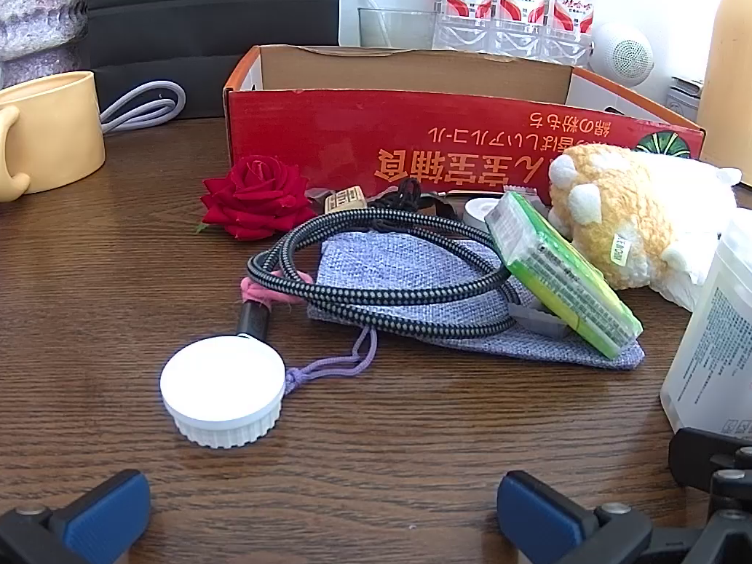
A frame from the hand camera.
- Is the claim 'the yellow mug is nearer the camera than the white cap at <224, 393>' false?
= yes
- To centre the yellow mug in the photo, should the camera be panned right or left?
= left
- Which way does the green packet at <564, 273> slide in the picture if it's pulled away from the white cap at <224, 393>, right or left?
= right
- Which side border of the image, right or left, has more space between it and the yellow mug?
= right
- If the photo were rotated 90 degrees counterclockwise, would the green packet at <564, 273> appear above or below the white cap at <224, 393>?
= above
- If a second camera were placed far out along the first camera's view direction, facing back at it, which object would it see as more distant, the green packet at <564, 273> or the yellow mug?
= the green packet
